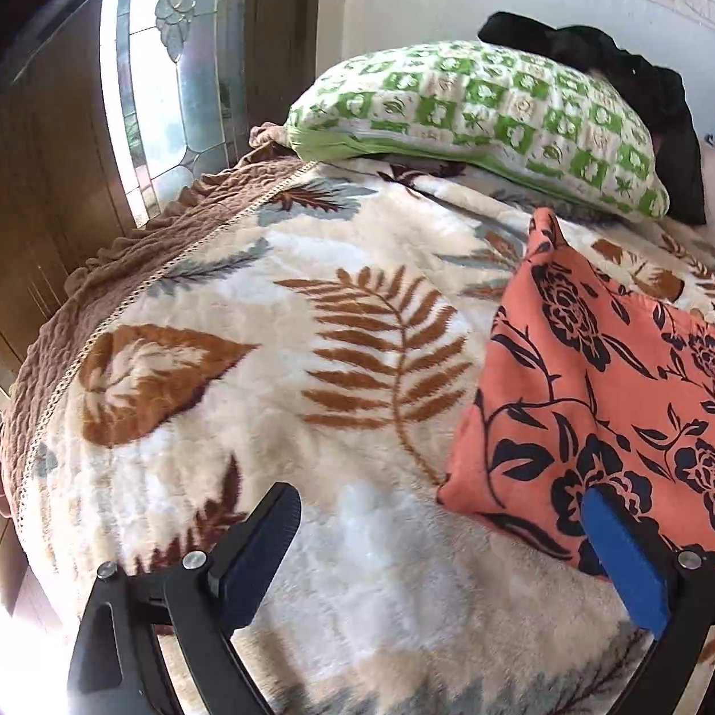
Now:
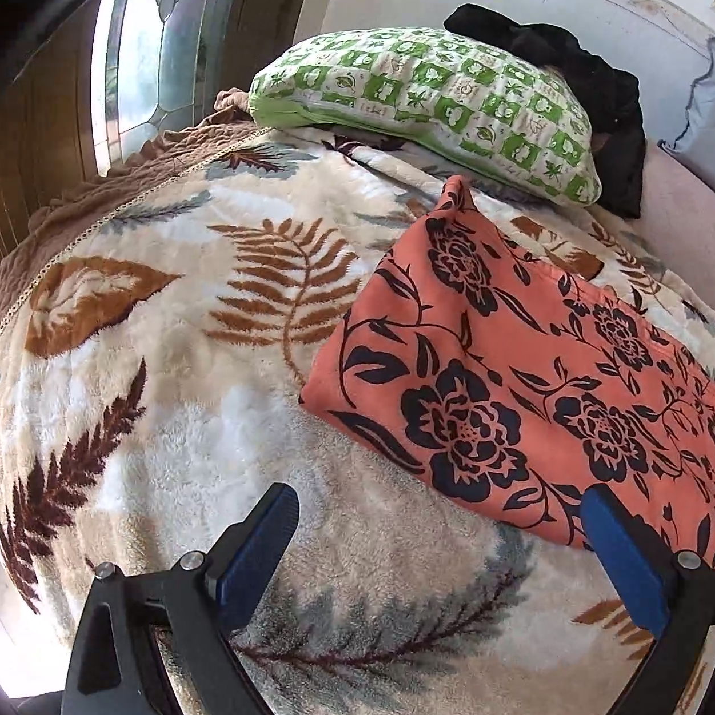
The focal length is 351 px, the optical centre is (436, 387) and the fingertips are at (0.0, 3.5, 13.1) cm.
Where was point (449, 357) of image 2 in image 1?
[585, 432]
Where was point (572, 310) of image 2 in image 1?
[671, 345]
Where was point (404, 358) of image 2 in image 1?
[548, 445]
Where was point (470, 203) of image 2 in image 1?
[561, 238]
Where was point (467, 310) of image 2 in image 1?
[587, 369]
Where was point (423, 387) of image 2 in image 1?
[567, 472]
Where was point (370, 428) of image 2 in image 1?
[520, 526]
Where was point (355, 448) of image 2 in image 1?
[494, 537]
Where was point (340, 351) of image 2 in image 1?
[484, 447]
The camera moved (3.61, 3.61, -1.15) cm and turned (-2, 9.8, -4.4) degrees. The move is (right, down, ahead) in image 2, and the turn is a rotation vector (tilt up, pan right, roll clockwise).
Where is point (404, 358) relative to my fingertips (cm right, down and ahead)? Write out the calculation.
In image 1: (548, 445)
Lens distortion: small
With the camera's turn undone = (548, 445) rotated by (2, -9.8, 4.4) degrees = (480, 436)
Parallax in y = 436 − 358 = 78 px
Pixels from centre = 436 − 387 = 49 px
Depth = (focal length × move down − pixels from centre × move ahead) ÷ parallax = (351 × 3.61 − 49 × (-1.15)) ÷ 78 = (1267.11 − (-56.35)) ÷ 78 = 1323.46 ÷ 78 = 17.0 cm
Right of the camera = (x − centre x) × depth ÷ focal length = (404 − 436) × 17.0 ÷ 351 = -1.5 cm
Down from the camera = (y − centre y) × depth ÷ focal length = (358 − 387) × 17.0 ÷ 351 = -1.4 cm
From the fingertips = (right, down, depth) − fingertips = (-1.5, -1.4, 17.0) − (0.0, 3.5, 13.1) = (-1.5, -4.9, 3.9) cm
Would closing now pinch that exact spot? no
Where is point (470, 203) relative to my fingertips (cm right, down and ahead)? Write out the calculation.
In image 1: (561, 238)
Lens distortion: too large to triangulate
Depth by eye ≈ 27.5 cm
Right of the camera ≈ 3.0 cm
Down from the camera ≈ -16.0 cm
From the fingertips = (right, down, depth) − fingertips = (3.0, -16.0, 27.5) − (0.0, 3.5, 13.1) = (3.0, -19.5, 14.4) cm
Would closing now pinch that exact spot? no
